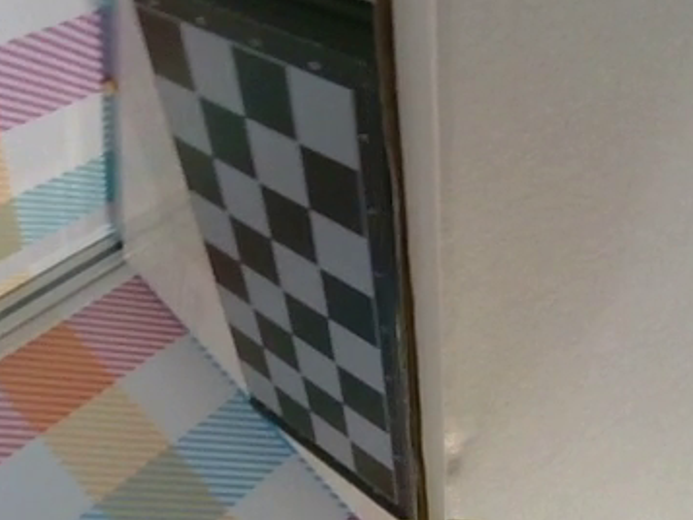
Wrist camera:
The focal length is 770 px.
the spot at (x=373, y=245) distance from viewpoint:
0.371 m
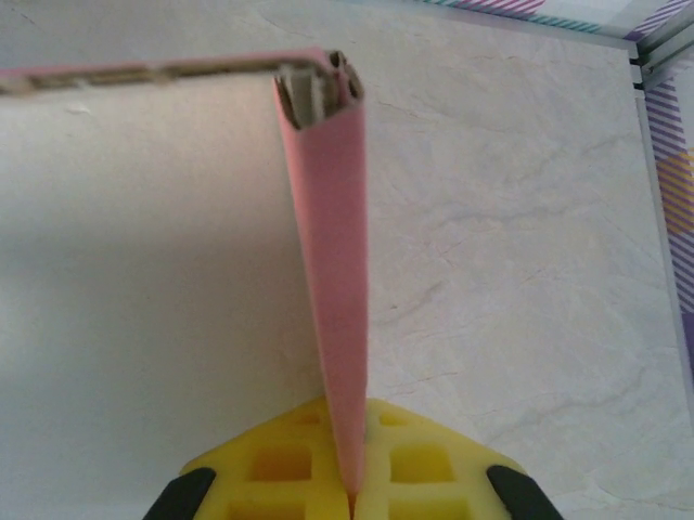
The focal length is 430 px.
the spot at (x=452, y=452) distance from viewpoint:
0.068 m
